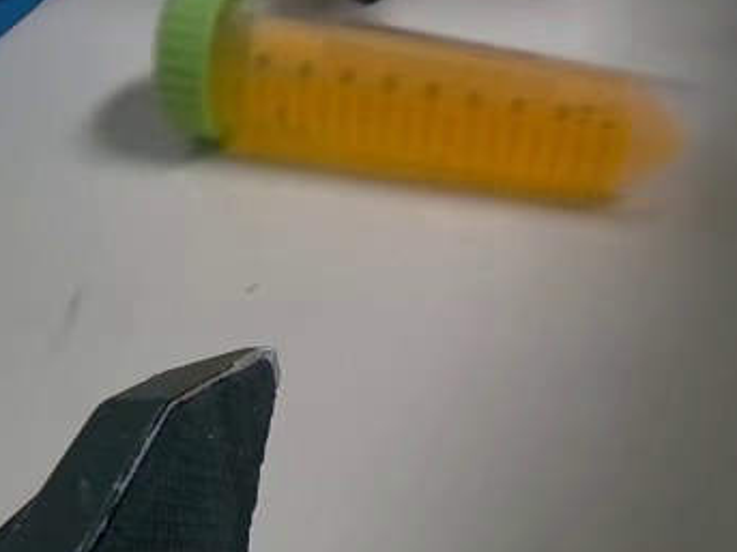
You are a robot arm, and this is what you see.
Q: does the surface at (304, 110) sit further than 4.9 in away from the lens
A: Yes.
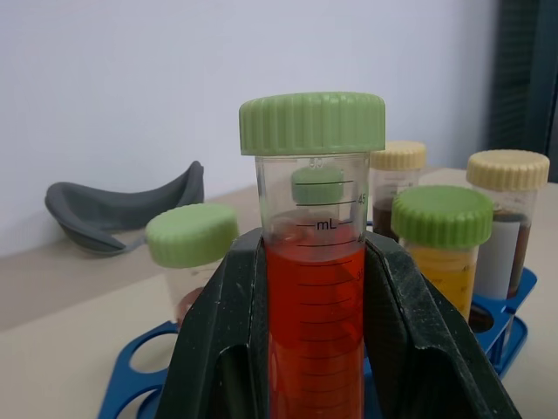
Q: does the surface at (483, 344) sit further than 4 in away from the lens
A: Yes.
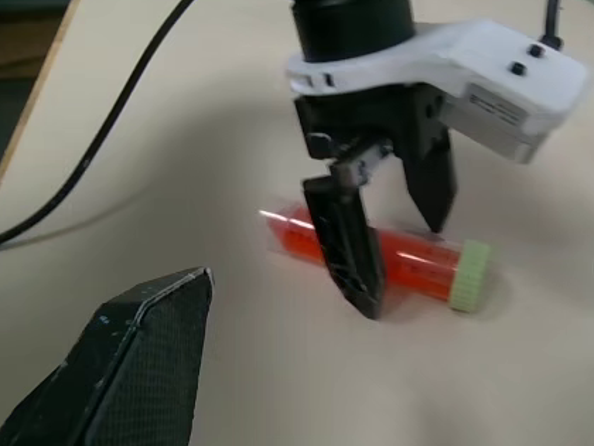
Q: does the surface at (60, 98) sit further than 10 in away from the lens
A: Yes.
